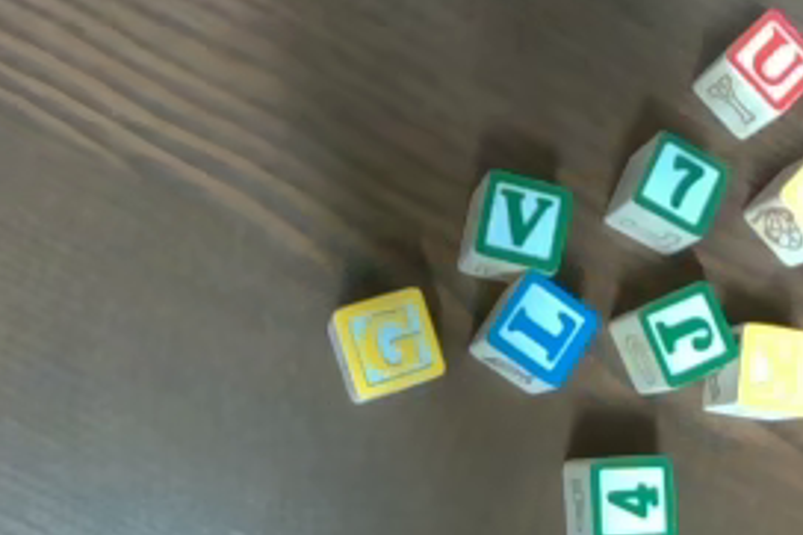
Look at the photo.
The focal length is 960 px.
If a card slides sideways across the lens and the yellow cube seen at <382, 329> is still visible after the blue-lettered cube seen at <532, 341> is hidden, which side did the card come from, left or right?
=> right
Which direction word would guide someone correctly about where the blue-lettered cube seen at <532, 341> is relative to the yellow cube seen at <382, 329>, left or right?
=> right
